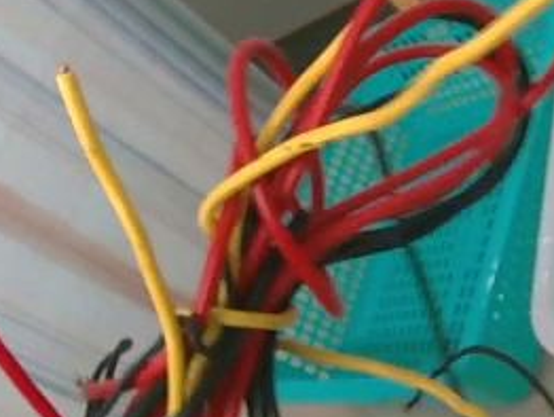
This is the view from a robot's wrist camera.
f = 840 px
(1) How far from the camera would you say the spot at column 546, row 248 is? Round it.
Solution: 44 centimetres
(2) how far away is the spot at column 201, row 180 from the camera in this shot
Round it.
Solution: 89 centimetres
(3) Could you estimate how far the spot at column 415, row 269 is from the camera? Round it.
Solution: 67 centimetres
(4) Distance of the spot at column 538, row 384 from the lens? Round it.
Solution: 52 centimetres
(5) Which is the more distant of the spot at column 481, row 288 and the spot at column 119, row 32?
Solution: the spot at column 119, row 32
(6) What is the depth value of the spot at column 379, row 388? Round it.
Solution: 49 centimetres
(7) how far apart the spot at column 119, row 32 and the spot at column 379, row 388
Round it.
Solution: 51 centimetres
